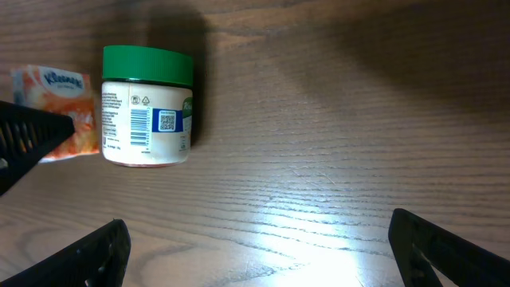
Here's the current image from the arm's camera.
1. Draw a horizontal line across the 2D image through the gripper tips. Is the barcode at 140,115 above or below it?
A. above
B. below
A
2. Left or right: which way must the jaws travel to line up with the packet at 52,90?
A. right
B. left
B
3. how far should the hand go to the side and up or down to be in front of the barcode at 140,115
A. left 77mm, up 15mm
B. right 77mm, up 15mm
A
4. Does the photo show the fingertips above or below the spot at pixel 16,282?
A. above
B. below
A
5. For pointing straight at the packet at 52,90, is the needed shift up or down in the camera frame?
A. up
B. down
A
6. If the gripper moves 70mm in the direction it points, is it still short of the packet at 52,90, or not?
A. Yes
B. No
A
